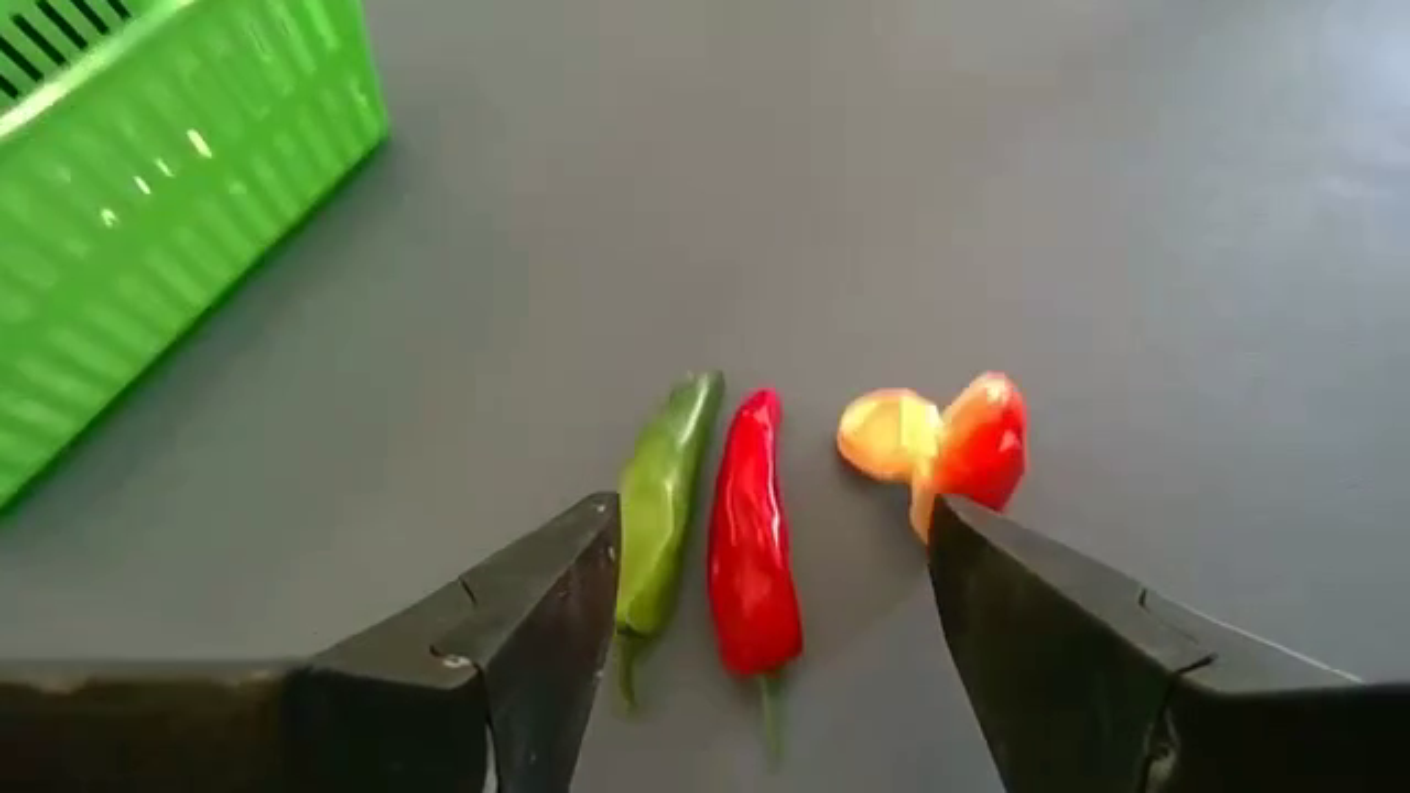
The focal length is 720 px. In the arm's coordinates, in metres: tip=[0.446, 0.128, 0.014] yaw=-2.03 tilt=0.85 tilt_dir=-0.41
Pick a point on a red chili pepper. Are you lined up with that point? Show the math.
Red chili pepper: at (752, 580)
Spot straight below the gripper: (776, 550)
Gap right in the picture ≈ -0.004 m
Gap up in the picture ≈ -0.004 m
Picture right, in the arm's axes = (cos(yaw), sin(yaw)) = (cos(-2.03), sin(-2.03)) = (-0.443, -0.896)
Picture up, in the arm's axes = (-sin(yaw), cos(yaw)) = (0.896, -0.443)
Move = gap right × picture right + gap up × picture up = -0.004 × (-0.443, -0.896) + (-0.004) × (0.896, -0.443) = (-0.002, 0.005) m
New position = tip + move = (0.446, 0.128) + (-0.002, 0.005) = (0.444, 0.133) m
Distance to move = √((-0.002)² + 0.005²) = 0.005 m
Lined up (within 0.02 m)? 0.005 < 0.02, so yes
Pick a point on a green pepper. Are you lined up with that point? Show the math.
Green pepper: at (657, 476)
Spot straight below the gripper: (776, 550)
Gap right in the picture ≈ -0.021 m
Gap up in the picture ≈ 0.014 m
Picture right, in the arm's axes = (cos(yaw), sin(yaw)) = (cos(-2.03), sin(-2.03)) = (-0.443, -0.896)
Picture up, in the arm's axes = (-sin(yaw), cos(yaw)) = (0.896, -0.443)
Move = gap right × picture right + gap up × picture up = -0.021 × (-0.443, -0.896) + 0.014 × (0.896, -0.443) = (0.022, 0.013) m
New position = tip + move = (0.446, 0.128) + (0.022, 0.013) = (0.468, 0.141) m
Distance to move = √(0.022² + 0.013²) = 0.026 m
Lined up (within 0.02 m)? 0.026 ≥ 0.02, so no
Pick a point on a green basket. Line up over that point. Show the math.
Green basket: at (192, 109)
Spot straight below the gripper: (776, 550)
Gap right in the picture ≈ -0.103 m
Gap up in the picture ≈ 0.073 m
Picture right, in the arm's axes = (cos(yaw), sin(yaw)) = (cos(-2.03), sin(-2.03)) = (-0.443, -0.896)
Picture up, in the arm's axes = (-sin(yaw), cos(yaw)) = (0.896, -0.443)
Move = gap right × picture right + gap up × picture up = -0.103 × (-0.443, -0.896) + 0.073 × (0.896, -0.443) = (0.111, 0.060) m
New position = tip + move = (0.446, 0.128) + (0.111, 0.060) = (0.557, 0.188) m
Distance to move = √(0.111² + 0.060²) = 0.126 m
Lined up before the move (within 0.02 m)? 0.126 ≥ 0.02, so no
